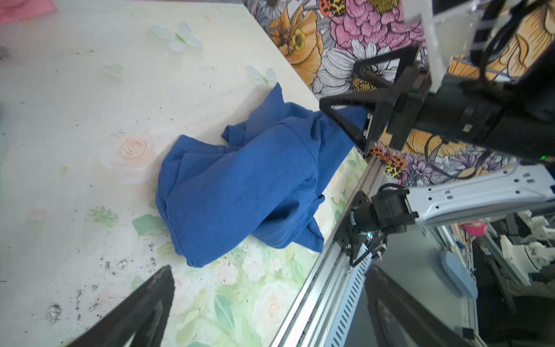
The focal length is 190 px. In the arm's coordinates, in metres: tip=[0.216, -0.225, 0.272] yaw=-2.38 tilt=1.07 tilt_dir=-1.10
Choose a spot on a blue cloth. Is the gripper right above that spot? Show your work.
Blue cloth: at (240, 189)
Spot straight below the gripper: (187, 288)
Error right in the image ≈ 0.029 m
Error up in the image ≈ 0.109 m
Image right, in the arm's axes = (cos(yaw), sin(yaw)) = (cos(-2.38), sin(-2.38)) = (-0.724, -0.690)
Image up, in the arm's axes = (-sin(yaw), cos(yaw)) = (0.690, -0.724)
Move = error right * image right + error up * image up = 0.029 * (-0.724, -0.690) + 0.109 * (0.690, -0.724) = (0.054, -0.099) m
Target = tip + move = (0.216, -0.225) + (0.054, -0.099) = (0.270, -0.324) m
Length of the move = sqrt(0.054^2 + (-0.099)^2) = 0.113 m
Lined up (within 0.02 m)? 0.113 >= 0.02, so no
